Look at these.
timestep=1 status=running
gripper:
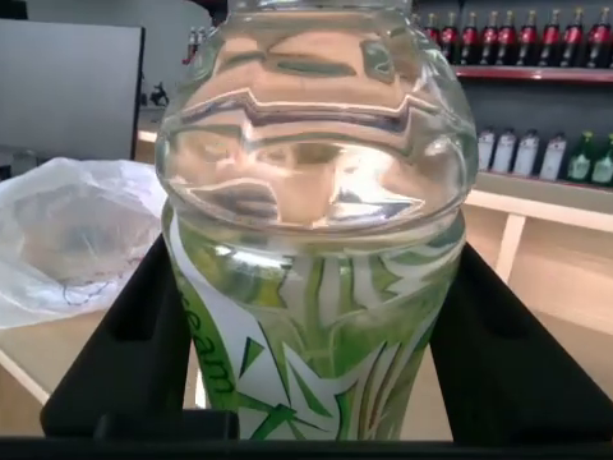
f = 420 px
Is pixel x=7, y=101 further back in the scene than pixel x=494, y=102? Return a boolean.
false
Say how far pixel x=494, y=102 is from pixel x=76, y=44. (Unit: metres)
1.9 metres
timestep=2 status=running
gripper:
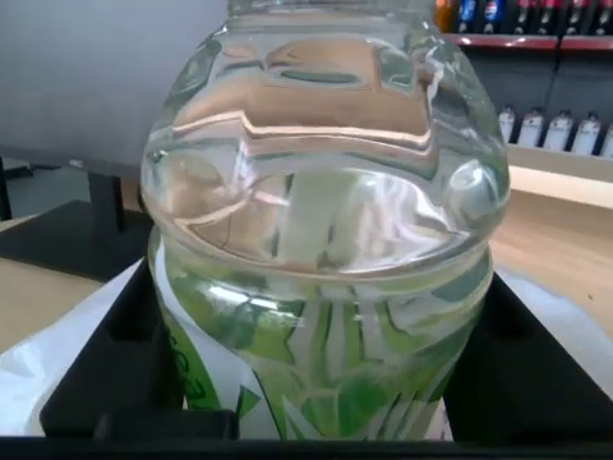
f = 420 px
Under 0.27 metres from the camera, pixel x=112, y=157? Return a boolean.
false
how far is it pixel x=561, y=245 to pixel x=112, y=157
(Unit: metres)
0.5 metres
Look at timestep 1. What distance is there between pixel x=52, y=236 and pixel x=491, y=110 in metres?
2.0 metres
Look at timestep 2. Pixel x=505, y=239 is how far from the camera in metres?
0.4 metres
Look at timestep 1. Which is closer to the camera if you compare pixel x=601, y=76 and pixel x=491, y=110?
pixel x=601, y=76
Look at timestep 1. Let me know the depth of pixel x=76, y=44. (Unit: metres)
0.9 metres
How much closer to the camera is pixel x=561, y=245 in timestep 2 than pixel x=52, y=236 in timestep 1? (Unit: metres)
0.2 metres
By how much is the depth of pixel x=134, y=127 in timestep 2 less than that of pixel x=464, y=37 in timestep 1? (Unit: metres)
1.5 metres
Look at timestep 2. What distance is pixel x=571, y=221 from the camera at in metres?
0.4 metres
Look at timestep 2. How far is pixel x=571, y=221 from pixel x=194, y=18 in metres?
0.4 metres
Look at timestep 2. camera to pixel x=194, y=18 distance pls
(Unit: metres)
0.4 metres
